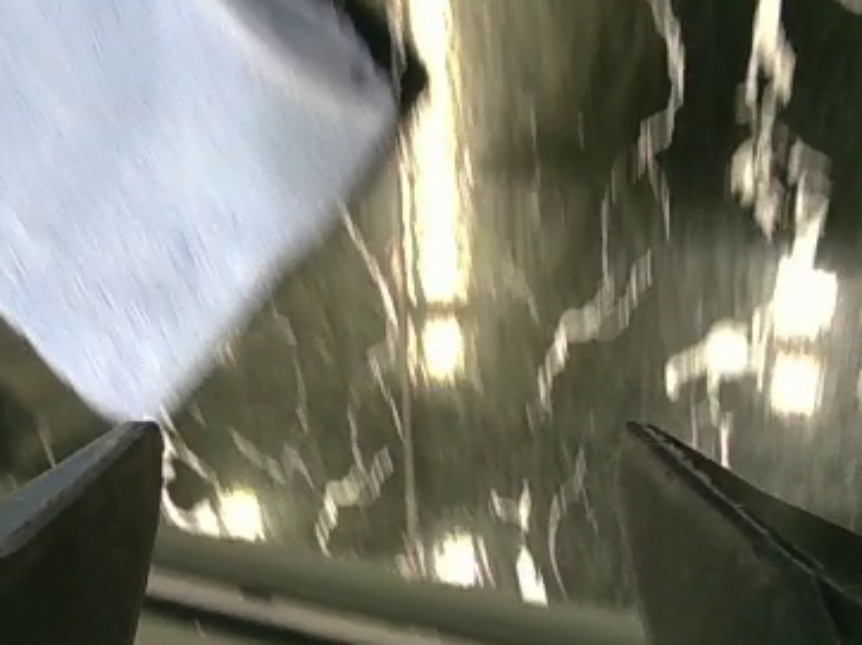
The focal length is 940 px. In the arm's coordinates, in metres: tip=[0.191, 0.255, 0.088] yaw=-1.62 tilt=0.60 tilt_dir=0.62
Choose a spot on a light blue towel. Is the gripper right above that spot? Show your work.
Light blue towel: pixel (115, 115)
Going straight down, the gripper lands at: (522, 284)
Gap right in the picture: about -0.091 m
Gap up in the picture: about 0.037 m
Picture right, in the arm's axes = (cos(yaw), sin(yaw)) = (cos(-1.62), sin(-1.62)) = (-0.049, -0.999)
Picture up, in the arm's axes = (-sin(yaw), cos(yaw)) = (0.999, -0.049)
Move = gap right * picture right + gap up * picture up = -0.091 * (-0.049, -0.999) + 0.037 * (0.999, -0.049) = (0.041, 0.089) m
Goal = tip + move = (0.191, 0.255) + (0.041, 0.089) = (0.232, 0.344) m
Distance to move = sqrt(0.041^2 + 0.089^2) = 0.098 m
Lined up (within 0.02 m)? 0.098 >= 0.02, so no
